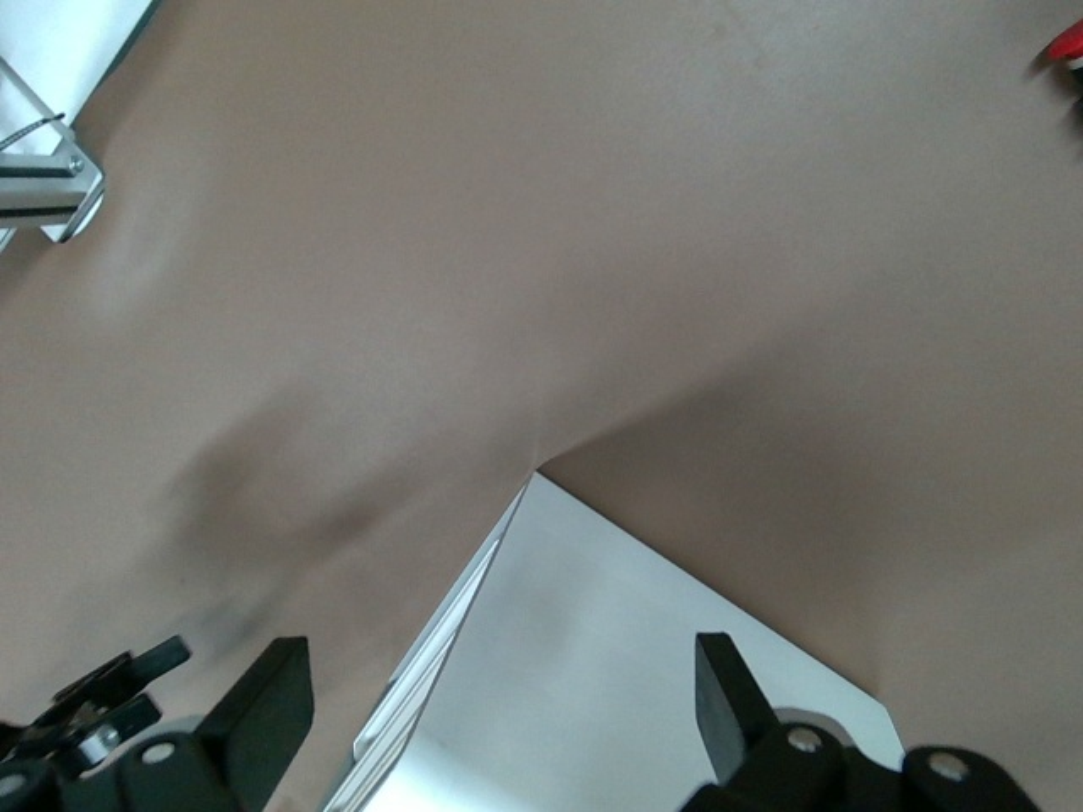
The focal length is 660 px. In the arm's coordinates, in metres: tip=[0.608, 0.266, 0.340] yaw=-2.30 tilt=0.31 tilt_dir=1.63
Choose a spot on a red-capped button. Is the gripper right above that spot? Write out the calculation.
Red-capped button: pixel (1058, 51)
Going straight down, the gripper lands at: (627, 340)
Error right in the image ≈ 0.236 m
Error up in the image ≈ 0.179 m
Image right, in the arm's axes = (cos(yaw), sin(yaw)) = (cos(-2.30), sin(-2.30)) = (-0.666, -0.746)
Image up, in the arm's axes = (-sin(yaw), cos(yaw)) = (0.746, -0.666)
Move = error right × image right + error up × image up = 0.236 × (-0.666, -0.746) + 0.179 × (0.746, -0.666) = (-0.024, -0.295) m
Goal = tip + move = (0.608, 0.266) + (-0.024, -0.295) = (0.584, -0.029) m
Distance to move = √((-0.024)² + (-0.295)²) = 0.296 m
Lined up (within 0.02 m)? 0.296 ≥ 0.02, so no
